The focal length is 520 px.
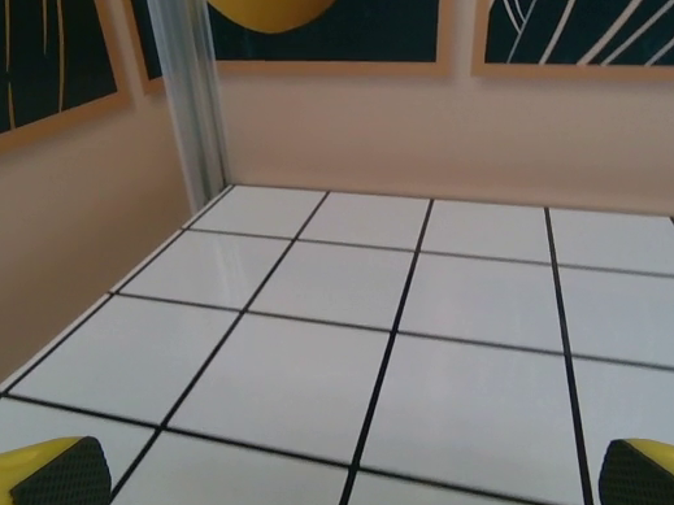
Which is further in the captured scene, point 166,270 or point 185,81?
point 185,81

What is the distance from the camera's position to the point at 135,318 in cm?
33.7

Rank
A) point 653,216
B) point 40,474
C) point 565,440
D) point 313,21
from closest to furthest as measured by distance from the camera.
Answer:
point 40,474
point 565,440
point 653,216
point 313,21

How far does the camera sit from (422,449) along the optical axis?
0.769 feet

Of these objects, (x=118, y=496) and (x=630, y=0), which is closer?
(x=118, y=496)

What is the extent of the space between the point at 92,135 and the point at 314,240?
19.0 cm

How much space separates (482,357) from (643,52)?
29.9 centimetres

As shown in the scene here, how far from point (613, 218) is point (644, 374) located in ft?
0.646

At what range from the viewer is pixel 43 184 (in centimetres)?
35.6

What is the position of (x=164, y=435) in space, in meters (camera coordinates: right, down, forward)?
(-0.085, 0.090, 0.249)

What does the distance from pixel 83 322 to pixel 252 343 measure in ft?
0.387

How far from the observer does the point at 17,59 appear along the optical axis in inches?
13.36

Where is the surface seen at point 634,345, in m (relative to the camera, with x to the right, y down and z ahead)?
(0.171, 0.054, 0.288)

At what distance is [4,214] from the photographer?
12.89 inches

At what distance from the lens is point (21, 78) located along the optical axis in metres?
0.343

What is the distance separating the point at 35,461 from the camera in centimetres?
7.9

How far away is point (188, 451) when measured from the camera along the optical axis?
0.240m

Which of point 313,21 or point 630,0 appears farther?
point 313,21

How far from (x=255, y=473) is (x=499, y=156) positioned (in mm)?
363

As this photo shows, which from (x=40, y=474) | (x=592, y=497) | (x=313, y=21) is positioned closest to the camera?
(x=40, y=474)

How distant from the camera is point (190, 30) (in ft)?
1.564

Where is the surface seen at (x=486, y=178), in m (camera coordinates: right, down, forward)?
(0.142, -0.070, 0.488)

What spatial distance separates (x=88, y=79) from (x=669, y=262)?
17.81 inches
